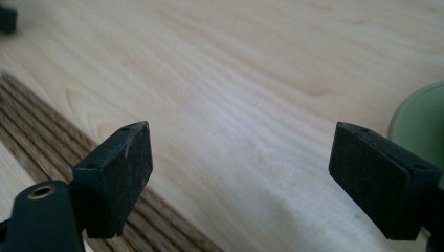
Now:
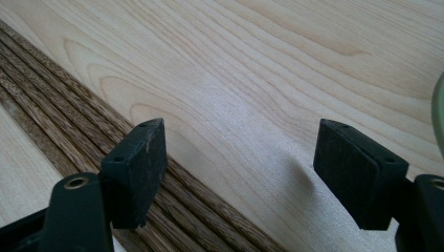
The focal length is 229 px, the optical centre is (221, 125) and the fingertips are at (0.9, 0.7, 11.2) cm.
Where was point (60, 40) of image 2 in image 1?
[63, 92]
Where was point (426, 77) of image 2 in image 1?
[383, 113]
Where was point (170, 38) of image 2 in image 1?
[159, 86]
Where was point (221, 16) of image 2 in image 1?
[203, 64]
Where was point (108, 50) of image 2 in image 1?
[105, 100]
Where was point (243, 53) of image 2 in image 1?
[223, 98]
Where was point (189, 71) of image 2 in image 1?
[175, 117]
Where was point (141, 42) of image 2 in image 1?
[134, 91]
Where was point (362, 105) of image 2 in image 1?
[327, 142]
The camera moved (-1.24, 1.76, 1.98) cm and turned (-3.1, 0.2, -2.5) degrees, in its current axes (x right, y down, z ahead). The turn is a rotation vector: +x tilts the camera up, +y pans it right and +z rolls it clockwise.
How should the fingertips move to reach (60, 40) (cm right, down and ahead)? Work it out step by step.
Match in image 1: (63, 92)
Lens distortion: small
Without the rotation = (63, 92) rotated by (3.1, -0.2, 2.5) degrees = (62, 72)
Shift in y = 72 - 40 = 32 px
Pixels from centre = 72 - 125 = -53 px
Depth = (focal length × move down - pixels from centre × move ahead) / shift = (229 × 1.76 - (-53) × 1.98) / 32 = (403.04 - (-104.94)) / 32 = 507.98 / 32 = 15.9 cm
Right of the camera ≈ -11.4 cm
Down from the camera ≈ -6.0 cm
From the fingertips = (right, down, depth) - fingertips = (-11.4, -6.0, 15.9) - (0.9, 0.7, 11.2) = (-12.3, -6.7, 4.7) cm
Between the fingers? no
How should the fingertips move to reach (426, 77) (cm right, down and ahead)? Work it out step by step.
Match in image 1: (383, 113)
Lens distortion: small
Without the rotation = (383, 113) rotated by (3.1, -0.2, 2.5) degrees = (383, 108)
Shift in x = 383 - 426 = -43 px
Pixels from centre = 383 - 221 = 162 px
Depth = (focal length × move right - pixels from centre × move ahead) / shift = (229 × (-1.24) - 162 × 1.98) / (-43) = (-283.96 - 320.76) / (-43) = -604.72 / (-43) = 14.1 cm
Right of the camera ≈ 12.8 cm
Down from the camera ≈ -3.0 cm
From the fingertips = (right, down, depth) - fingertips = (12.8, -3.0, 14.1) - (0.9, 0.7, 11.2) = (11.9, -3.7, 2.9) cm
Between the fingers? no
